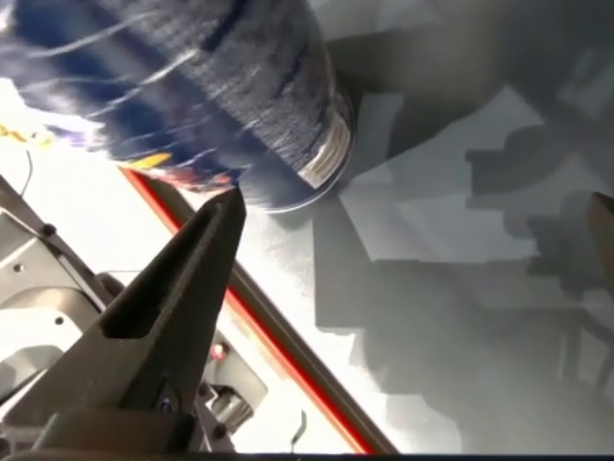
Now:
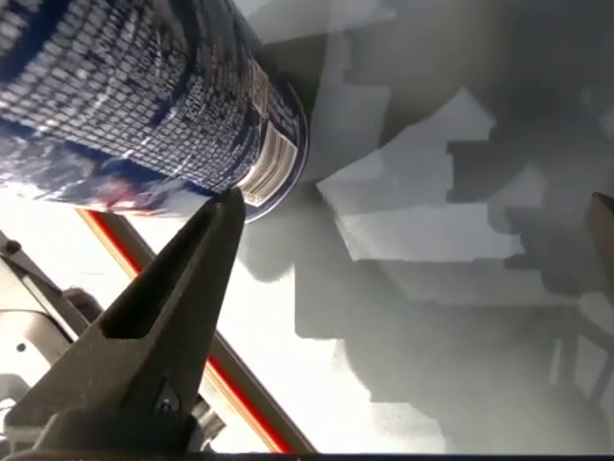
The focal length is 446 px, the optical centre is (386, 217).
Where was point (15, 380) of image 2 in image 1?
[54, 351]
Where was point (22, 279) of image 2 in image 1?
[58, 259]
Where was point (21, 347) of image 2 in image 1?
[59, 320]
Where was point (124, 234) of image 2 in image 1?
[165, 194]
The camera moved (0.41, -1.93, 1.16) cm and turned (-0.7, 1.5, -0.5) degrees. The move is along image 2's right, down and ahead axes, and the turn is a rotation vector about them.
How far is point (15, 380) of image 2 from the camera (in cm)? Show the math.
In image 1: (54, 351)
Lens distortion: small
Without the rotation = (54, 351) rotated by (0.7, -1.5, 0.5) degrees = (36, 345)
Shift in y = 345 − 380 = -35 px
Pixels from centre = 345 − 217 = 128 px
Depth = (focal length × move down − pixels from centre × move ahead) / shift = (446 × (-1.93) − 128 × 1.16) / (-35) = (-860.78 − 148.48) / (-35) = -1009.26 / (-35) = 28.8 cm
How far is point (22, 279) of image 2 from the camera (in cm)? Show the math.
In image 1: (58, 259)
Lens distortion: small
Without the rotation = (58, 259) rotated by (0.7, -1.5, 0.5) degrees = (40, 251)
Shift in y = 251 − 279 = -28 px
Pixels from centre = 251 − 217 = 34 px
Depth = (focal length × move down − pixels from centre × move ahead) / shift = (446 × (-1.93) − 34 × 1.16) / (-28) = (-860.78 − 39.44) / (-28) = -900.22 / (-28) = 32.2 cm
